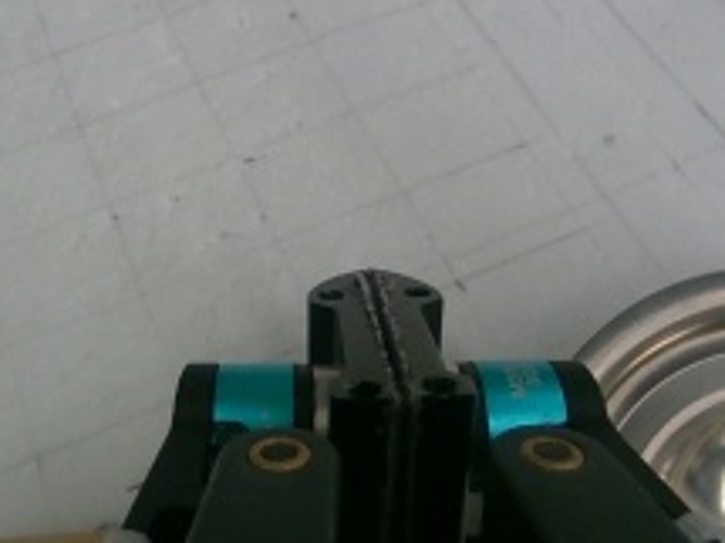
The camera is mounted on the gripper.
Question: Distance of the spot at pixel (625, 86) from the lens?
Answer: Around 13.9 cm.

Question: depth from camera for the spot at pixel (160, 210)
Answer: I'd say 12.5 cm.

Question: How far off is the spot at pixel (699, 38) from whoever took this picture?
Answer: 14.4 cm.

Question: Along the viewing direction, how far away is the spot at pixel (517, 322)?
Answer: Roughly 11.5 cm from the viewpoint.

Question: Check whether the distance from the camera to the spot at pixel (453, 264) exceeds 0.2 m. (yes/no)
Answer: No

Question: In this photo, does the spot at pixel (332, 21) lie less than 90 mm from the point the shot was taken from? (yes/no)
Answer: No

